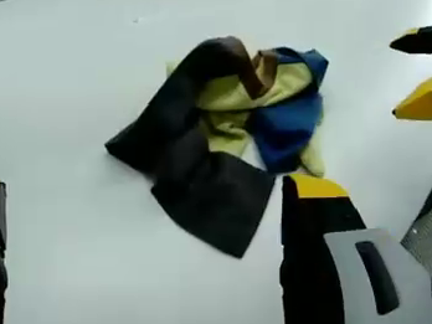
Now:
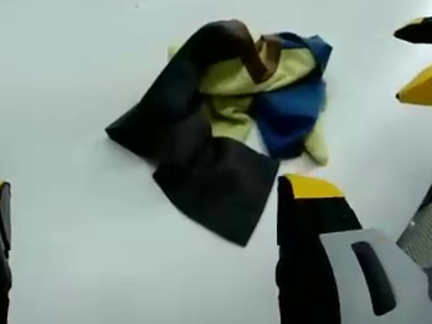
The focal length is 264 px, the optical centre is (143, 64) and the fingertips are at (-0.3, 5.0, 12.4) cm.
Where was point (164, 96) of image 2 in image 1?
[162, 112]
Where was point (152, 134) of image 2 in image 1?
[150, 150]
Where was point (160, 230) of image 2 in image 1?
[158, 243]
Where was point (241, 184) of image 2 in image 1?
[238, 198]
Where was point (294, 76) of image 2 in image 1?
[291, 91]
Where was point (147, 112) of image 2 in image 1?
[145, 127]
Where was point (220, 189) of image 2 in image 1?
[217, 203]
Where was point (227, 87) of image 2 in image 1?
[225, 103]
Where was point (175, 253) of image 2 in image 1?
[172, 265]
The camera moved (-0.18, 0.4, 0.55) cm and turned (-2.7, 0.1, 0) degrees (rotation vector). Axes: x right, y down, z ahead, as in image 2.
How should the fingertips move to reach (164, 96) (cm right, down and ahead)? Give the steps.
Same point in image 1: (162, 112)
Lens distortion: small
Corrected for the turn = (162, 112) rotated by (2.7, -0.1, 0) degrees = (161, 99)
Parallax in x = 161 - 164 = -3 px, too small to triangulate
Depth by eye ≈ 21.9 cm
Right of the camera = (x - centre x) · depth / focal length = (164 - 143) · 21.9 / 264 = 1.7 cm
Down from the camera = (y - centre y) · depth / focal length = (96 - 64) · 21.9 / 264 = 2.7 cm
From the fingertips = (right, down, depth) - fingertips = (1.7, 2.7, 21.9) - (-0.3, 5.0, 12.4) = (2.0, -2.3, 9.5) cm
Is that point where the fingertips would close? no
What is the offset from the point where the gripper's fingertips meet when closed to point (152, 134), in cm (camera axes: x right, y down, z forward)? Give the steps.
Same point in image 1: (150, 150)
Lens distortion: small
Corrected for the turn = (150, 150) rotated by (2.7, -0.1, 0) degrees = (149, 136)
Parallax in x = 149 - 152 = -3 px, too small to triangulate
Depth by eye ≈ 23.1 cm
Right of the camera ≈ 0.8 cm
Down from the camera ≈ 6.3 cm
From the fingertips = (right, down, depth) - fingertips = (0.8, 6.3, 23.1) - (-0.3, 5.0, 12.4) = (1.1, 1.3, 10.7) cm
Is that point where the fingertips would close? no
